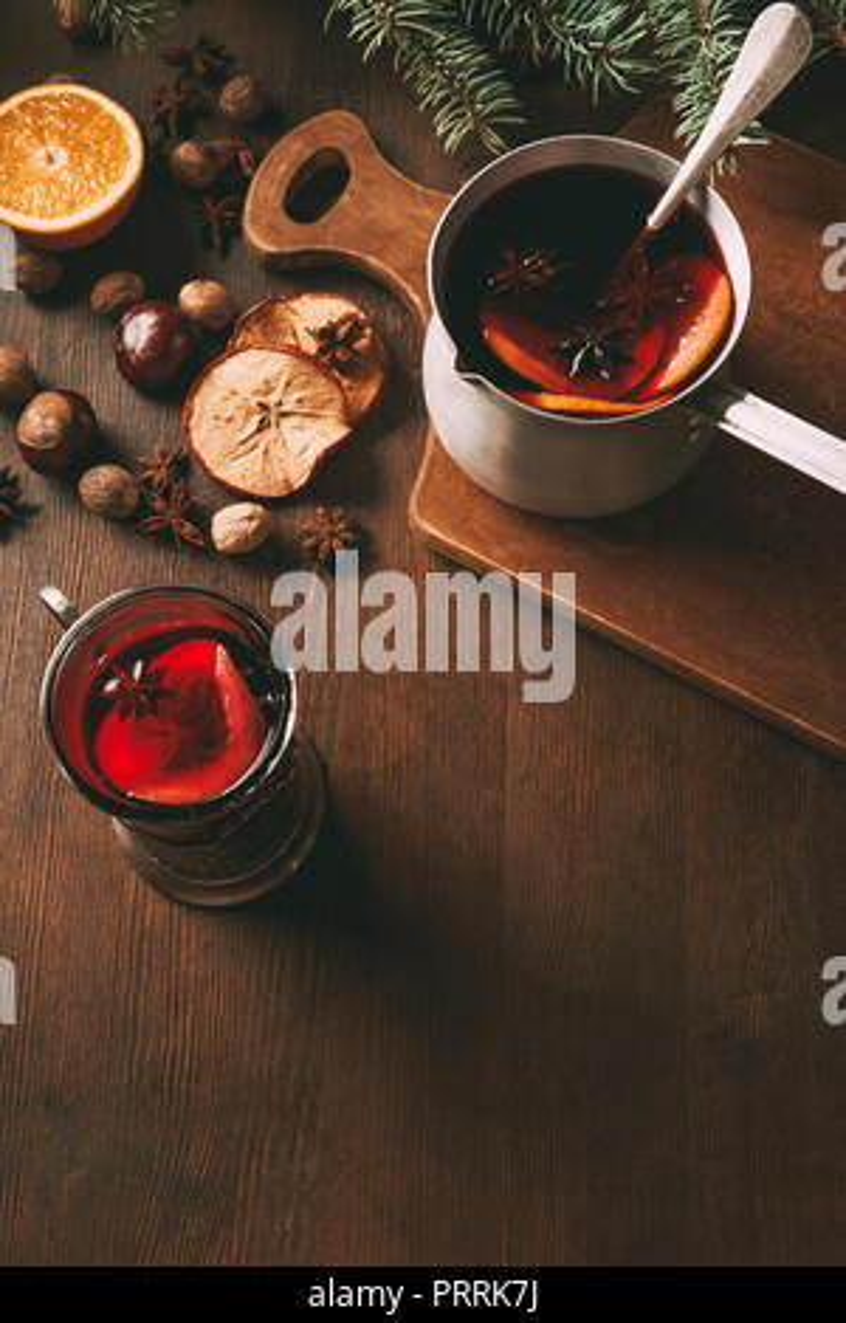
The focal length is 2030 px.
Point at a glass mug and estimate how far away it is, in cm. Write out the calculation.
Pixel: (187, 825)
Edge pixels: (105, 602), (272, 889)
Size in pixels = sqrt((272 - 105)**2 + (889 - 602)**2) = 332 px
Physical size ~ 10.7 cm
Depth = focal length * physical size / size in pixels = 2030 * 10.7 / 332 = 65.4 cm
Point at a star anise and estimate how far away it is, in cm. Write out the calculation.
Pixel: (528, 272)
Edge pixels: (489, 277), (571, 263)
Size in pixels = sqrt((571 - 489)**2 + (277 - 263)**2) = 83 px
Physical size ~ 2.7 cm
Depth = focal length * physical size / size in pixels = 2030 * 2.7 / 83 = 66.0 cm
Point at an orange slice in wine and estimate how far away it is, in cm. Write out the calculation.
Pixel: (562, 351)
Edge pixels: (483, 334), (652, 368)
Size in pixels = sqrt((652 - 483)**2 + (368 - 334)**2) = 172 px
Physical size ~ 5.6 cm
Depth = focal length * physical size / size in pixels = 2030 * 5.6 / 172 = 66.1 cm
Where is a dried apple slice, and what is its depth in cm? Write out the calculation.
Pixel: (266, 418)
Edge pixels: (187, 438), (345, 401)
Size in pixels = sqrt((345 - 187)**2 + (438 - 401)**2) = 162 px
Physical size ~ 5.8 cm
Depth = focal length * physical size / size in pixels = 2030 * 5.8 / 162 = 72.7 cm
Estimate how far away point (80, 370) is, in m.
0.75
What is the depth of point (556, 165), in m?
0.66
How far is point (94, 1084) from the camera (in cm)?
70.3
